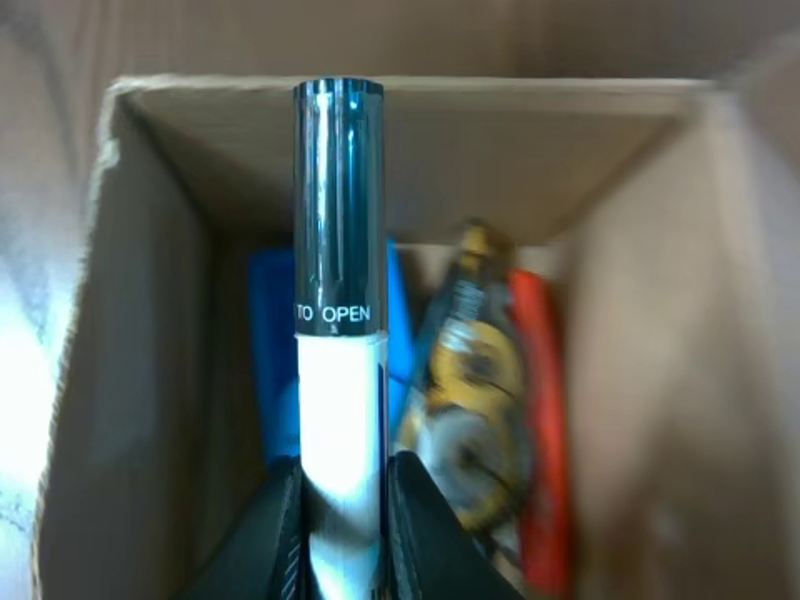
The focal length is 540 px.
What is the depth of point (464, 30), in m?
0.238
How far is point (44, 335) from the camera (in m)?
0.207
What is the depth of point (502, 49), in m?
0.236
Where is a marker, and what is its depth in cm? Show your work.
Location: (342, 284)
Edge pixels: (297, 339), (385, 339)
Span in the image = 385 − 297 = 88 px
Actual span ≈ 1.4 cm
Distance from the camera = focal length × actual span ÷ span in the image = 540 × 1.4 ÷ 88 = 8.6 cm
